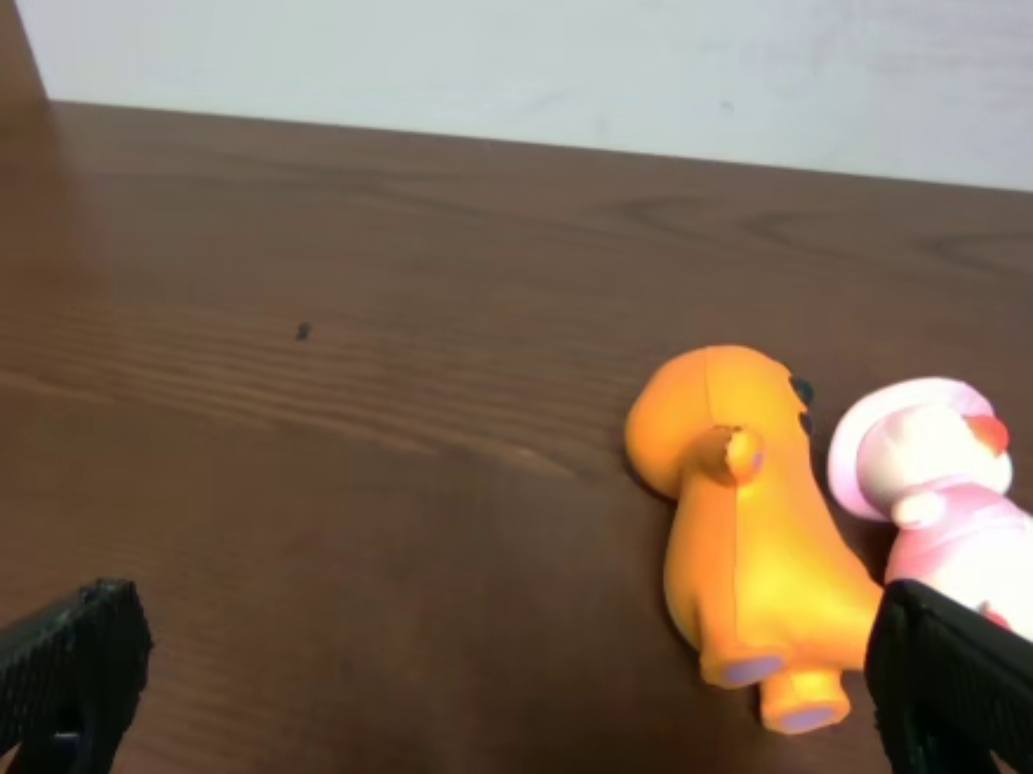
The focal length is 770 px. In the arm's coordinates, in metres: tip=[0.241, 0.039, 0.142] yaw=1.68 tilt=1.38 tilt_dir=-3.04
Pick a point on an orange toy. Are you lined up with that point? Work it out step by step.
Orange toy: at (775, 596)
Spot straight below the gripper: below the image
Error right in the image ≈ 0.085 m
Error up in the image ≈ 0.079 m
Image right, in the arm's axes = (cos(yaw), sin(yaw)) = (cos(1.68), sin(1.68)) = (-0.109, 0.994)
Image up, in the arm's axes = (-sin(yaw), cos(yaw)) = (-0.994, -0.109)
Move = error right * image right + error up * image up = 0.085 * (-0.109, 0.994) + 0.079 * (-0.994, -0.109) = (-0.088, 0.076) m
Target = tip + move = (0.241, 0.039) + (-0.088, 0.076) = (0.153, 0.115) m
Distance to move = sqrt((-0.088)^2 + 0.076^2) = 0.116 m
Lined up (within 0.02 m)? 0.116 >= 0.02, so no
